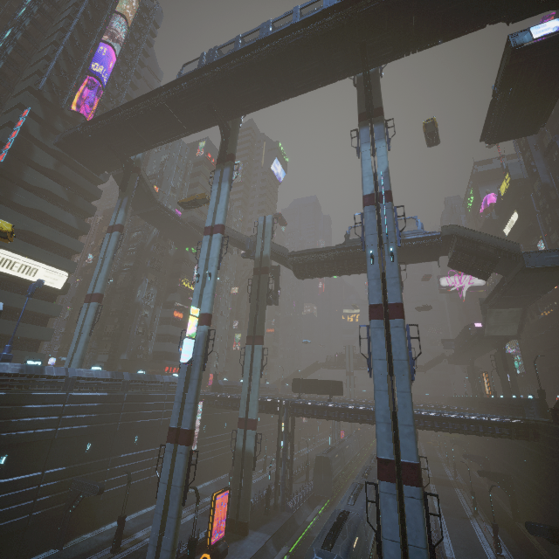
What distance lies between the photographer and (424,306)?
63.4 metres

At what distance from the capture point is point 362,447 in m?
63.7

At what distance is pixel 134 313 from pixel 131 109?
29.2 meters

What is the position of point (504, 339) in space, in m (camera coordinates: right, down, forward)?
(35.73, 9.51, 44.41)

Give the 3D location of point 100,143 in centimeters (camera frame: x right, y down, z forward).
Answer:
(-2294, -1736, 3572)

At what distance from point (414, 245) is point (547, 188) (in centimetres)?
2735

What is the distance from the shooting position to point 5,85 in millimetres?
35875

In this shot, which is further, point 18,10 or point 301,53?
point 18,10

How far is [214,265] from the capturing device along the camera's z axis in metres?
25.9

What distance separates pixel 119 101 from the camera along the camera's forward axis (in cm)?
4647

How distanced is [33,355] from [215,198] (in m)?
28.2

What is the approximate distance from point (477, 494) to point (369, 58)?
60.0 metres

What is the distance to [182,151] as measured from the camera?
59188 millimetres

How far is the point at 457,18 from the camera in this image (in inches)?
859

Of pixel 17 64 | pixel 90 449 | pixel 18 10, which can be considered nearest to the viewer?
pixel 90 449

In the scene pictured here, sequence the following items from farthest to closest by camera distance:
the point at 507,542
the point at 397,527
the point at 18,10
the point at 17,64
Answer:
the point at 18,10
the point at 17,64
the point at 507,542
the point at 397,527

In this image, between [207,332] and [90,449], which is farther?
[90,449]

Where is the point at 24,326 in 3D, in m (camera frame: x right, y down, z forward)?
(-29.25, 5.35, 32.00)

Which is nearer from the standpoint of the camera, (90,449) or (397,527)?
(397,527)

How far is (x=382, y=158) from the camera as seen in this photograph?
22.8 m

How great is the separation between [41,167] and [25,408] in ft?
96.8

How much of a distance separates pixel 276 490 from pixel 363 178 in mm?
36013

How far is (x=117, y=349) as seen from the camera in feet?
142
